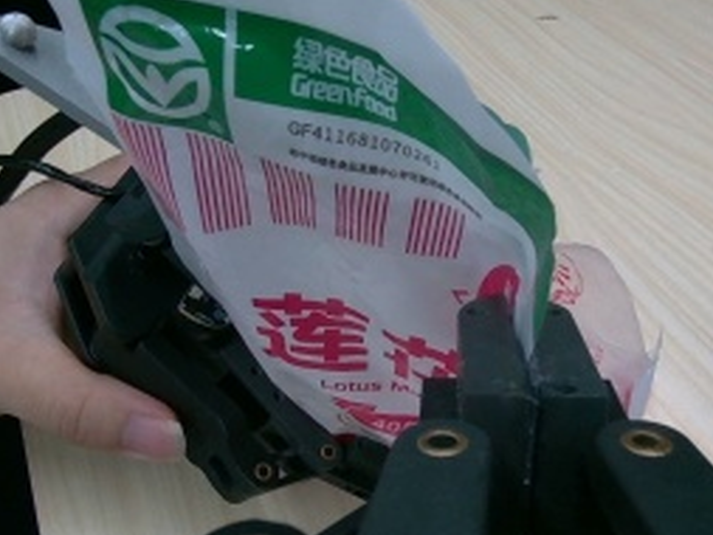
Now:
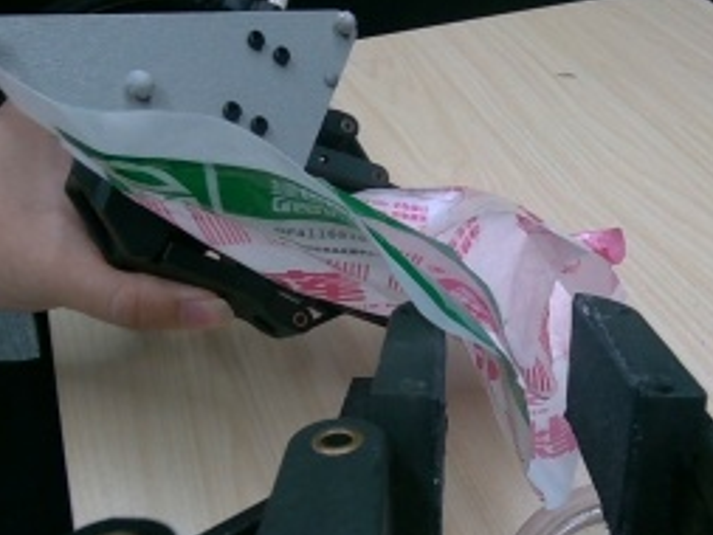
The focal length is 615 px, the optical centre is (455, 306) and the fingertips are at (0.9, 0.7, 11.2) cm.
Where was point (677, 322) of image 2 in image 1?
[694, 269]
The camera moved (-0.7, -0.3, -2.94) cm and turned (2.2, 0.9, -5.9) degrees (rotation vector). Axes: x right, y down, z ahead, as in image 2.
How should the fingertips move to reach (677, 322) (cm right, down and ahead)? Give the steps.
Match in image 1: (694, 269)
Lens distortion: small
With the camera's turn undone = (694, 269) rotated by (-2.2, -0.9, 5.9) degrees = (684, 317)
Disparity in x = 684 - 677 = 7 px, too small to triangulate
Depth by eye ≈ 32.8 cm
Right of the camera = (x - centre x) × depth / focal length = (677 - 455) × 32.8 / 615 = 11.8 cm
Down from the camera = (y - centre y) × depth / focal length = (322 - 306) × 32.8 / 615 = 0.9 cm
Offset = (right, down, depth) - fingertips = (11.8, 0.9, 32.8) - (0.9, 0.7, 11.2) = (10.9, 0.2, 21.6) cm
Between the fingers? no
